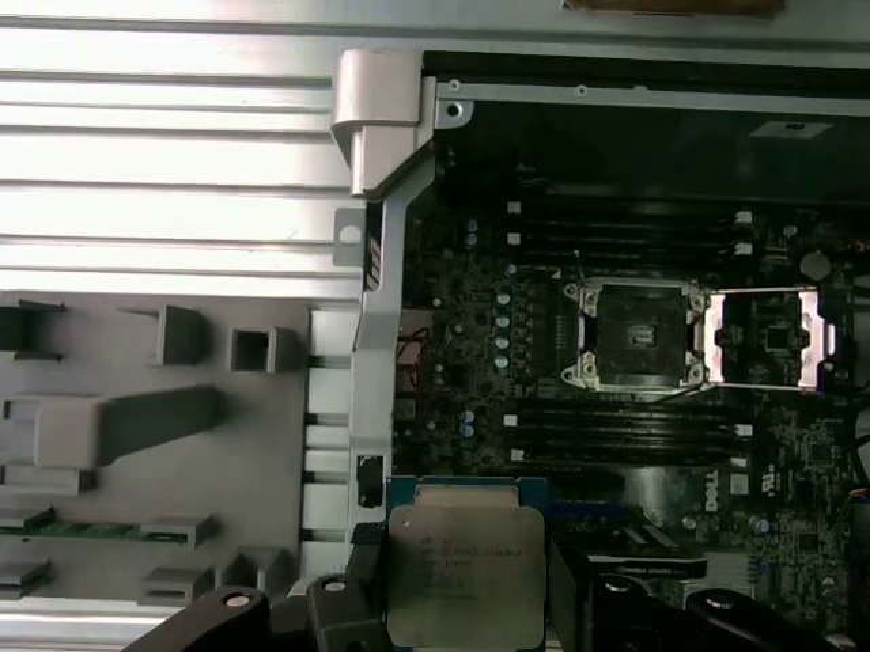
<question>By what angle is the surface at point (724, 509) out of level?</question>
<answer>1°.</answer>
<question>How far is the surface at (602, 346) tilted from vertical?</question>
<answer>88°.</answer>
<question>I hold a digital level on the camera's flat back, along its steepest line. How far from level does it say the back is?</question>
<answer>4°.</answer>
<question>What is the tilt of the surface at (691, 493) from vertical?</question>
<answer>88°.</answer>
